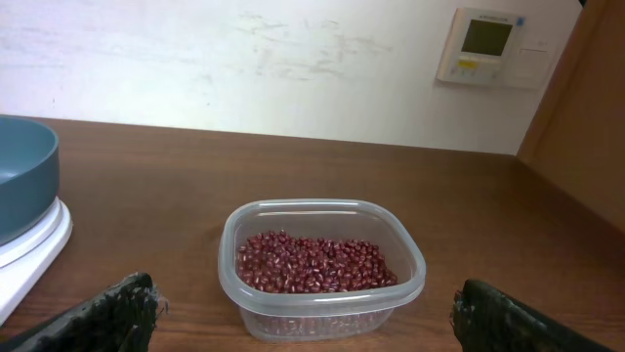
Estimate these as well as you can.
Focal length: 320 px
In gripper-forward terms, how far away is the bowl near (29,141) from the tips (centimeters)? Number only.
22.8
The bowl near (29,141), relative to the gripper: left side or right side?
left
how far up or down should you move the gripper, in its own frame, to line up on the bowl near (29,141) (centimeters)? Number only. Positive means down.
+2.9
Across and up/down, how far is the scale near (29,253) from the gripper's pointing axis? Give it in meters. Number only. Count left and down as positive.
(+0.243, +0.103)
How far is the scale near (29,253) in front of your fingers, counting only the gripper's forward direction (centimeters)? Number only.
14.5
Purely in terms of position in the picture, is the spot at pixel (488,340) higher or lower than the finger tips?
lower
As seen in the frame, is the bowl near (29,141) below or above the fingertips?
above
